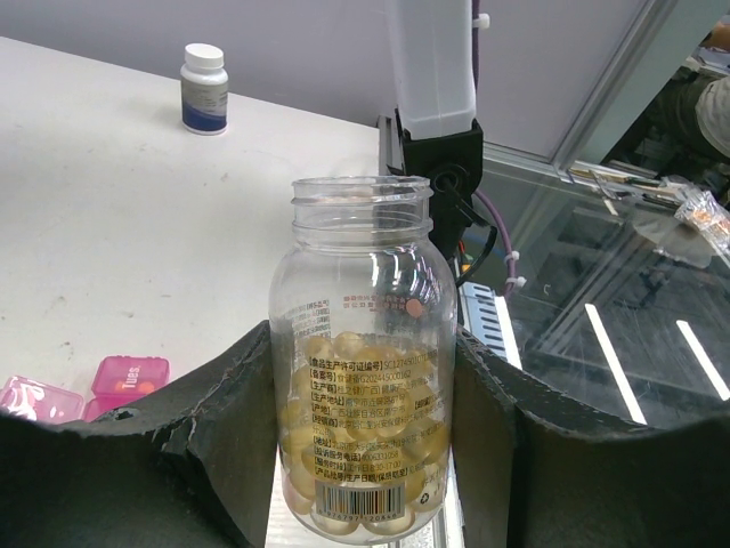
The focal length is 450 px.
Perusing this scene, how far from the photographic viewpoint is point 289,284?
0.11 m

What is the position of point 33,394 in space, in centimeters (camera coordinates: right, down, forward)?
(-17.6, 6.1, 23.4)

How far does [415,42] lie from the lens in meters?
0.29

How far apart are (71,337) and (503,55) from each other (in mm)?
611

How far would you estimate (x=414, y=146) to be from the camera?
339 mm

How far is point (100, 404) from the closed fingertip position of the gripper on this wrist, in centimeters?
19.4

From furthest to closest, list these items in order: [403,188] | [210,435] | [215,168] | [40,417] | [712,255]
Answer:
[712,255] > [215,168] > [40,417] > [403,188] > [210,435]

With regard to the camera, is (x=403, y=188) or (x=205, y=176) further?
(x=205, y=176)

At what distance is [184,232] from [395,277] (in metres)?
0.35

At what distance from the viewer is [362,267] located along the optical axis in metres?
0.10

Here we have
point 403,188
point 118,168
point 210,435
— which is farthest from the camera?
point 118,168

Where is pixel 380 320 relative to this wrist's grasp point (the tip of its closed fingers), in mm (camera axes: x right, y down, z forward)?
(3, -9, -49)

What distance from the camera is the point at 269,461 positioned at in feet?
0.39

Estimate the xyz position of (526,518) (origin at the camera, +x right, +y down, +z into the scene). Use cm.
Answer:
(2.5, 3.7, 6.9)

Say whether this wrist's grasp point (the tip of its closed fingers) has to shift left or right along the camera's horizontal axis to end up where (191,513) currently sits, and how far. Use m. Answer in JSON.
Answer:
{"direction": "left", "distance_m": 0.027}

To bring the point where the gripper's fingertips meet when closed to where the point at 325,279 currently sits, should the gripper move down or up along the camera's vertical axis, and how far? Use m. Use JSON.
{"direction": "up", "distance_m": 0.018}

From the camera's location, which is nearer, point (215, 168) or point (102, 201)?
point (102, 201)

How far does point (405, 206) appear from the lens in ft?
0.32

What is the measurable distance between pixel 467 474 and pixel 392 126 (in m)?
0.62

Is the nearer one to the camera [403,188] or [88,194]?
[403,188]

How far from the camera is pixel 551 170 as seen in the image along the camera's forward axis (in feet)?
2.25

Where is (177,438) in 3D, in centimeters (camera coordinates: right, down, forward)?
(-2.7, 2.3, 6.3)

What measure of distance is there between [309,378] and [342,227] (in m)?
0.04

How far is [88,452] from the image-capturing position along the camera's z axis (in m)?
0.05

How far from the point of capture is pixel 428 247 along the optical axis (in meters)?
0.11

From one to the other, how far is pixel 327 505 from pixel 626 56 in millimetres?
698
